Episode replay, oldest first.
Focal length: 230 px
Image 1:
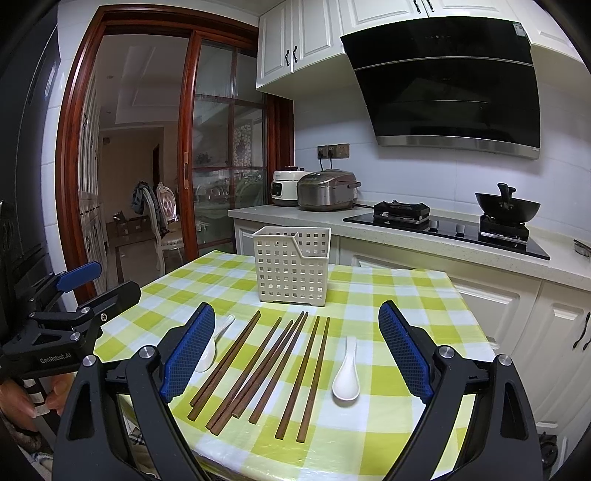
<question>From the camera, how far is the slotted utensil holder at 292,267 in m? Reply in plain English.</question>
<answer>Estimated at 0.441 m.</answer>
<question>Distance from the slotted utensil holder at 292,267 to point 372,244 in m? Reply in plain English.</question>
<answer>Close to 0.408 m.</answer>
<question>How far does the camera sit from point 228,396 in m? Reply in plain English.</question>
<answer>0.233 m.</answer>
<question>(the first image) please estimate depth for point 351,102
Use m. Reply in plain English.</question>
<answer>Approximately 1.233 m.</answer>
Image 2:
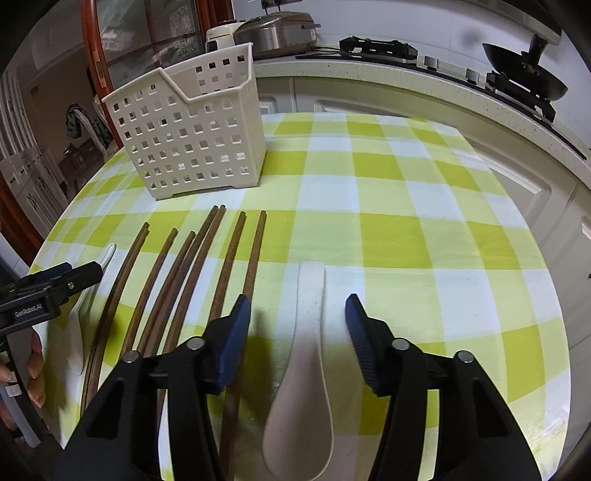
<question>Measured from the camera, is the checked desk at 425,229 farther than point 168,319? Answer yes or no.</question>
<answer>yes</answer>
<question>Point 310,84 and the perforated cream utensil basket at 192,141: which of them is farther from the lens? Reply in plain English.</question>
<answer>Point 310,84 lies farther out.</answer>
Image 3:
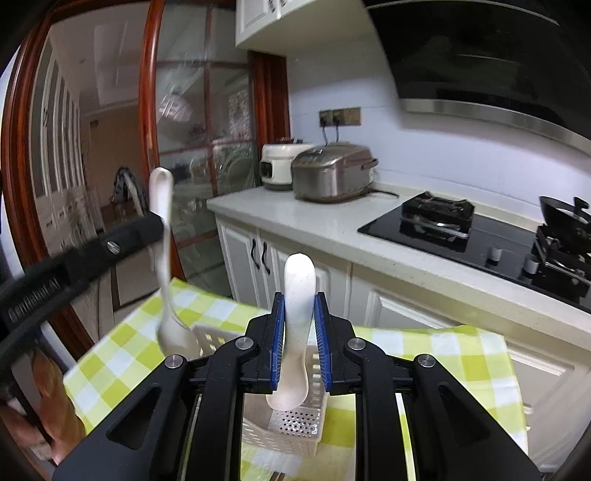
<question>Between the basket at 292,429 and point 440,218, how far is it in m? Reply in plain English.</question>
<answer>About 0.595 m apart.</answer>
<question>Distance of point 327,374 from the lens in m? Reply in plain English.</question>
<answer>Point 327,374 sits about 0.068 m away.</answer>
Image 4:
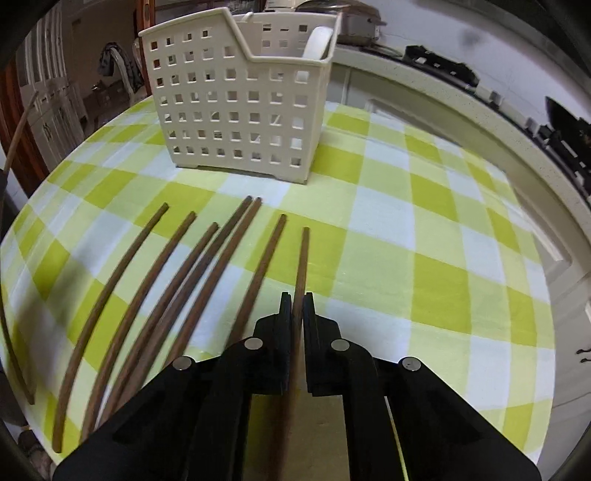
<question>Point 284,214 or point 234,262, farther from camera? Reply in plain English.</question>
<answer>Point 284,214 is further.</answer>
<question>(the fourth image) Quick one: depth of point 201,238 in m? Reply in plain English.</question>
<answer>Somewhere near 0.153 m.</answer>
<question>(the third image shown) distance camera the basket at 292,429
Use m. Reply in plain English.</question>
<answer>The camera is 0.224 m from the basket at 292,429.</answer>
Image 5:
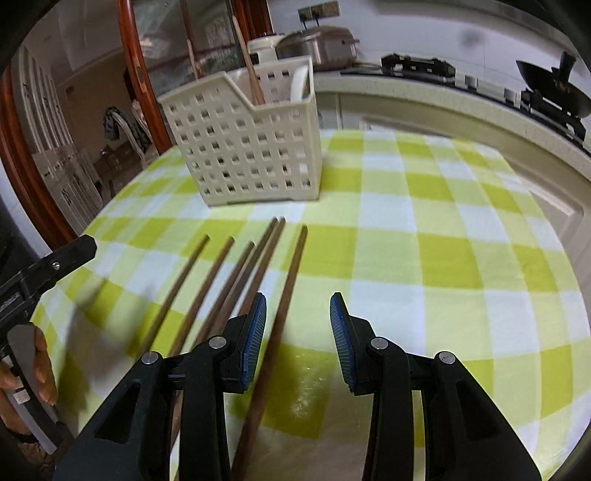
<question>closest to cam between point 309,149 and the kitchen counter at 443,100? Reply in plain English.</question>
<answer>That's point 309,149.</answer>
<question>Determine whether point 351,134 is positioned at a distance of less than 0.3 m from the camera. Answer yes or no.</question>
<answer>no</answer>
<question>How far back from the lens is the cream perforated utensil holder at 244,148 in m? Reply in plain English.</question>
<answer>The cream perforated utensil holder at 244,148 sits about 0.202 m away.</answer>
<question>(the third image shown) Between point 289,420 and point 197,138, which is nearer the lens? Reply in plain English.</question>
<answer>It's point 289,420.</answer>
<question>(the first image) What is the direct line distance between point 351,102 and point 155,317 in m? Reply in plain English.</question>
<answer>That's roughly 1.499 m.</answer>
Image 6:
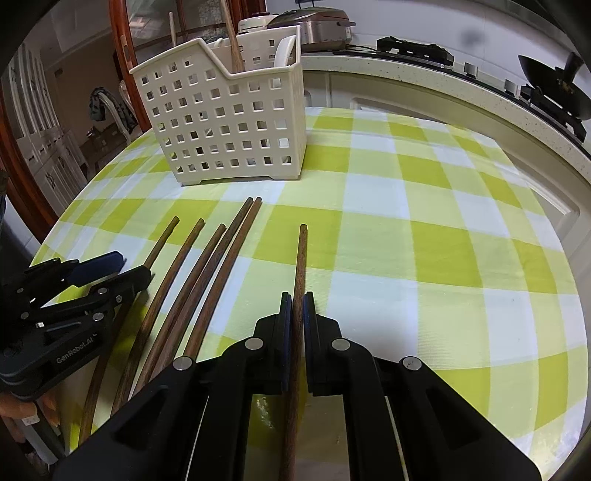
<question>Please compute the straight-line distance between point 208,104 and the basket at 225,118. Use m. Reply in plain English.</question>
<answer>Around 0.020 m.</answer>
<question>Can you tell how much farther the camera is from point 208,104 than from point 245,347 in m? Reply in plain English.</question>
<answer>by 0.077 m</answer>
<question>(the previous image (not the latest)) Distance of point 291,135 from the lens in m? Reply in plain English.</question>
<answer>0.187 m from the camera.</answer>
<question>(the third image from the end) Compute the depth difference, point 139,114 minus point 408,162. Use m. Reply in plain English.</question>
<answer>Around 0.076 m deeper.</answer>
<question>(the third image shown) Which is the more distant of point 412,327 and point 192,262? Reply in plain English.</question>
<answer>Probably point 192,262.</answer>
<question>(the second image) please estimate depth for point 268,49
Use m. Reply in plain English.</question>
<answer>It's about 0.606 m away.</answer>
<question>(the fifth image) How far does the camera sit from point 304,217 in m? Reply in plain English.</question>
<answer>About 0.225 m.</answer>
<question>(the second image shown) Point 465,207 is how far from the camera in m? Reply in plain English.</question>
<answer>About 0.194 m from the camera.</answer>
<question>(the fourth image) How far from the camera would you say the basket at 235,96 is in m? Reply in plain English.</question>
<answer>Its depth is about 0.138 m.</answer>
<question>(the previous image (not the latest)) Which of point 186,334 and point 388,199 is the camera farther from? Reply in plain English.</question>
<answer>The farther one is point 388,199.</answer>
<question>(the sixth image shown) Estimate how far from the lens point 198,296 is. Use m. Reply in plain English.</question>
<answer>0.140 m, roughly.</answer>
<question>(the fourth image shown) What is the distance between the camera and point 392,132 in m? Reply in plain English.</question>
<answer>It's roughly 0.289 m from the lens.</answer>
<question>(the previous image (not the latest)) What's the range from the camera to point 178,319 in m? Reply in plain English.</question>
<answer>That's 0.163 m.</answer>
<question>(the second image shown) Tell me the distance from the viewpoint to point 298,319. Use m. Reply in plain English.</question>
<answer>Around 0.138 m.</answer>
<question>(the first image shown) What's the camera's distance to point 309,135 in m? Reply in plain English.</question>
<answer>Estimated at 1.535 m.</answer>
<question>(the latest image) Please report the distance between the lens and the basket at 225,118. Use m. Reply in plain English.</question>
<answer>Approximately 0.165 m.</answer>
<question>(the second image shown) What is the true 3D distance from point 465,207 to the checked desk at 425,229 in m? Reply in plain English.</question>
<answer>Around 0.074 m, point to point.</answer>
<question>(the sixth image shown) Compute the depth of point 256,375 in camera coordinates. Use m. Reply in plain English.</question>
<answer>Estimated at 0.068 m.</answer>
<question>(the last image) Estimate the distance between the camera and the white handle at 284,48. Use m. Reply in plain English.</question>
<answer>Close to 0.152 m.</answer>
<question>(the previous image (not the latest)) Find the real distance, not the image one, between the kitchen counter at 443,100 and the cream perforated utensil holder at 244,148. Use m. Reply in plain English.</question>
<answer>~0.399 m</answer>
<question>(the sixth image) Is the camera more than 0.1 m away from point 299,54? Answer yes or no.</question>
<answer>yes</answer>
